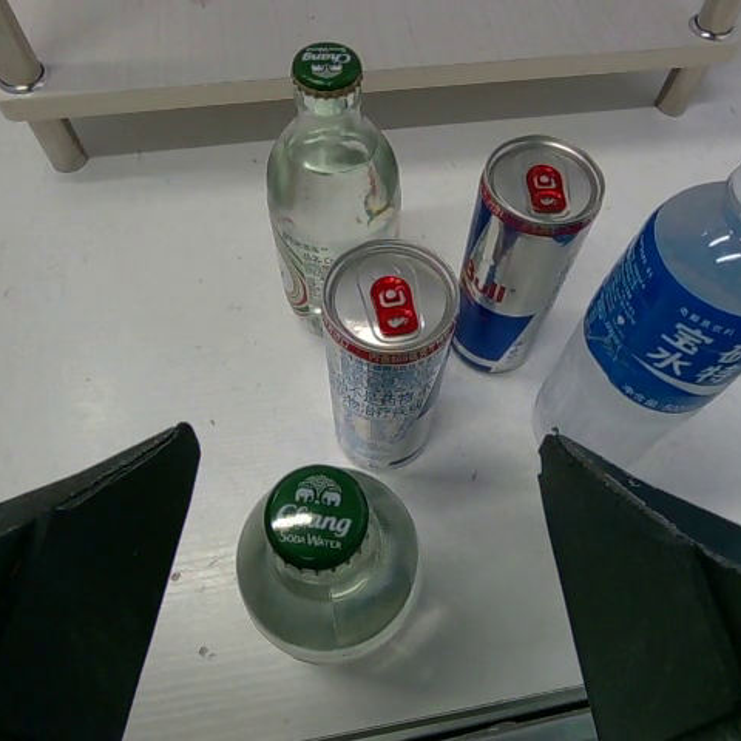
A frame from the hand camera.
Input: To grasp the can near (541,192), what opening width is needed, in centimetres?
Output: 4.9 cm
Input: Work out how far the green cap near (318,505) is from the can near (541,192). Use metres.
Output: 0.170 m
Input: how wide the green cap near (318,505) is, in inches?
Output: 1.0 in
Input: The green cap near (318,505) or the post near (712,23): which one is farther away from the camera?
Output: The post
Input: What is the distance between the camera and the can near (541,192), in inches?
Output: 10.0 in
